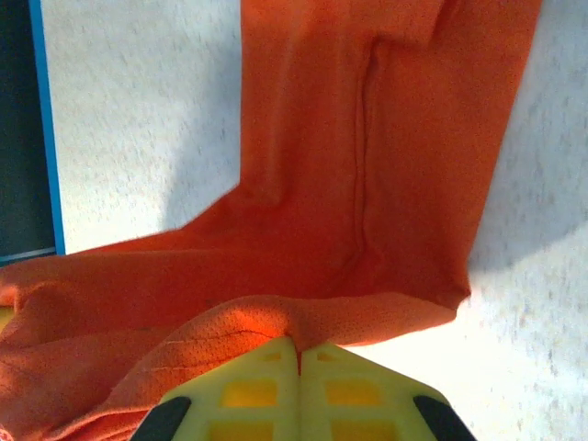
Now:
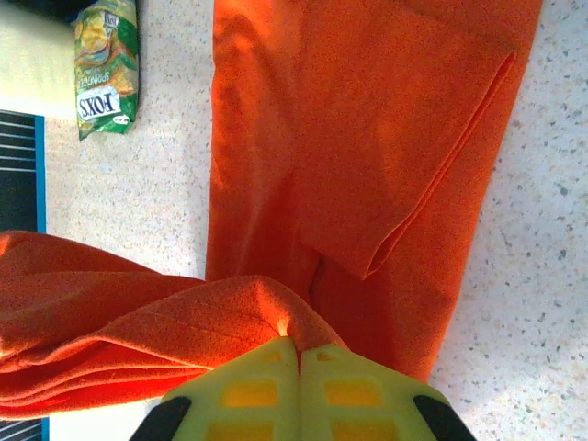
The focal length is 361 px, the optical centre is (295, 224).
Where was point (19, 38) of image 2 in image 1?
out of view
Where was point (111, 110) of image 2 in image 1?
out of view
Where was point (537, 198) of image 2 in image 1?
out of view
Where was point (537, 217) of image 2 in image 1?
out of view
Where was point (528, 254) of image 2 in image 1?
out of view
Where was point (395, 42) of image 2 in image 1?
out of view
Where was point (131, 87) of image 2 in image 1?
out of view
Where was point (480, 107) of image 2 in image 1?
out of view
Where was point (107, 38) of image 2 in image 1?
out of view
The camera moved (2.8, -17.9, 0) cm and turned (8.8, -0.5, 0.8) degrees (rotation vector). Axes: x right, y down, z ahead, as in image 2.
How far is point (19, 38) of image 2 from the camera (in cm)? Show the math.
Match in image 1: out of view, so can't triangulate
Depth ≈ 41.3 cm
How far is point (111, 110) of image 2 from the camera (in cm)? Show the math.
Match in image 1: out of view, so can't triangulate
Depth ≈ 40.6 cm
